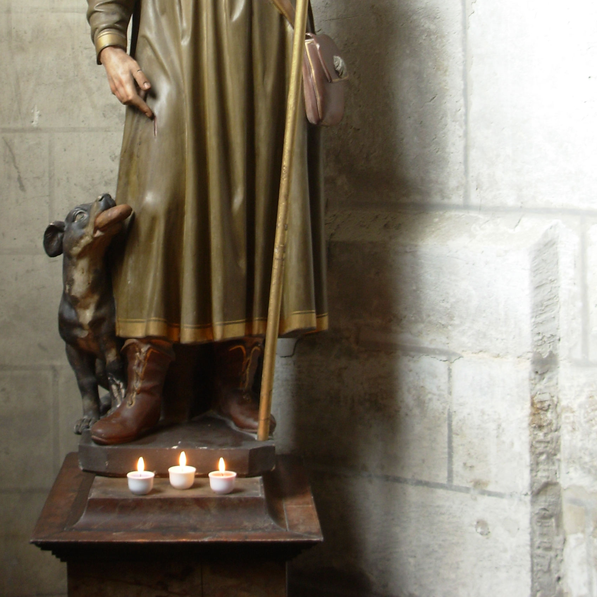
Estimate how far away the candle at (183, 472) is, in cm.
285.0
